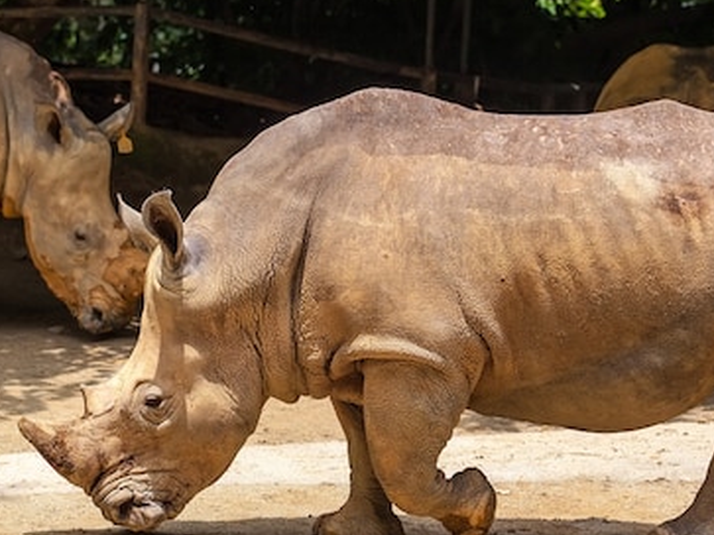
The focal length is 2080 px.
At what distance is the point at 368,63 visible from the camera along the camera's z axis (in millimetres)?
14465

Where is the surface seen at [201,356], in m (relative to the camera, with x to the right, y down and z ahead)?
(-0.56, 0.32, 7.50)

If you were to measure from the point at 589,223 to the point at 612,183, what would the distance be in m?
0.18

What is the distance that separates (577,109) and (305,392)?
753 centimetres

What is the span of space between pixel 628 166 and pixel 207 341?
164 centimetres

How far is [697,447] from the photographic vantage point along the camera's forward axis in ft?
31.9

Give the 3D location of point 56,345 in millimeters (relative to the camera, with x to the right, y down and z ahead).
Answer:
(-1743, 451, 12143)

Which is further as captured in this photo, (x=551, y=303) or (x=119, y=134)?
(x=119, y=134)

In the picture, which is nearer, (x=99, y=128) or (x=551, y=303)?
(x=551, y=303)

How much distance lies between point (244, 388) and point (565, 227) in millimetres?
1291

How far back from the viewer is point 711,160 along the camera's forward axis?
24.4ft

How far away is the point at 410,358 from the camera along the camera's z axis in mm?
7205

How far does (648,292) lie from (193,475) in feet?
5.82

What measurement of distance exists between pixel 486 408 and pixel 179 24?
7.48 metres

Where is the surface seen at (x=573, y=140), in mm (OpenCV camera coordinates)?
(788, -462, 7560)

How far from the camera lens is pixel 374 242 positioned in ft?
23.9

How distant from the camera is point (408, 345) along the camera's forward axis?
720cm

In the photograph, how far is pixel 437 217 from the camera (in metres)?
7.36

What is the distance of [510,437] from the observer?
32.9 ft

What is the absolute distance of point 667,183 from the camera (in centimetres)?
741

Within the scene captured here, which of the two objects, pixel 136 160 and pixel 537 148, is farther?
pixel 136 160
